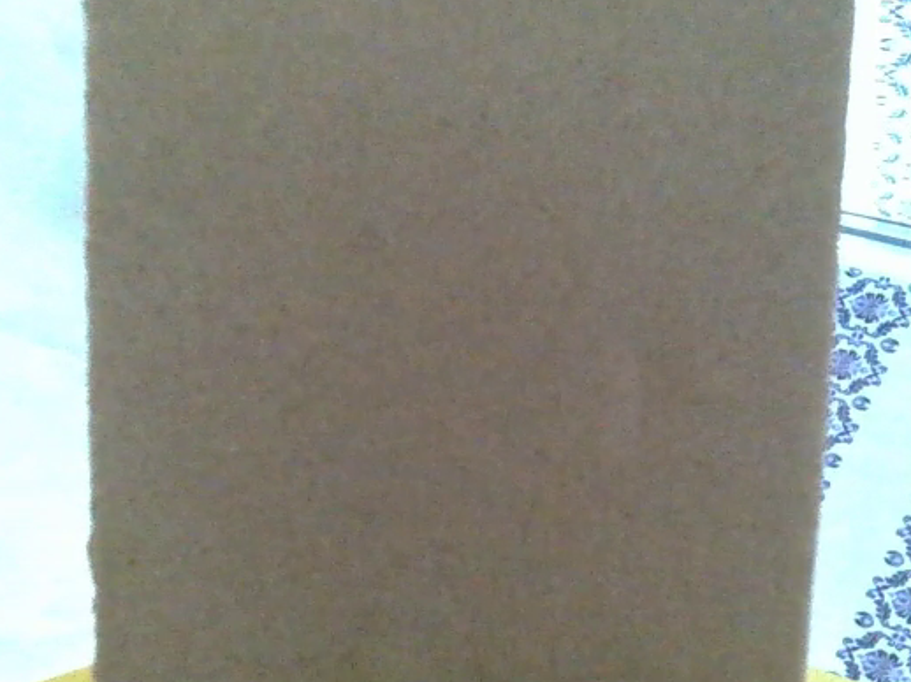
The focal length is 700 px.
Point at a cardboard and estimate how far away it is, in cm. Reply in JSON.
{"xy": [456, 396], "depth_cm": 5.0}
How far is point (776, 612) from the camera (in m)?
0.051
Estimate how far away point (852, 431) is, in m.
0.638
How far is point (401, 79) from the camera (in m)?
0.048
